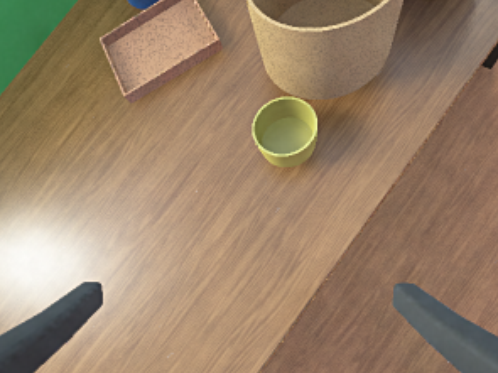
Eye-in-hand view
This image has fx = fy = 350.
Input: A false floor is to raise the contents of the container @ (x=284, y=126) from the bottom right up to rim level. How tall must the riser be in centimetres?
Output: 3.9cm
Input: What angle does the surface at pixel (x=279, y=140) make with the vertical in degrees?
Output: 90 degrees
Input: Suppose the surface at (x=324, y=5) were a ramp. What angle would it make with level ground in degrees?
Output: 0 degrees
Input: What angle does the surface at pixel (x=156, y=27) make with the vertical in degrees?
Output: 88 degrees
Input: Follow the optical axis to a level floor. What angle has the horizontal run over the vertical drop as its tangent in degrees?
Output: 22 degrees
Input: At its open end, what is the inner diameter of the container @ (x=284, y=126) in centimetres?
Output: 7.0cm
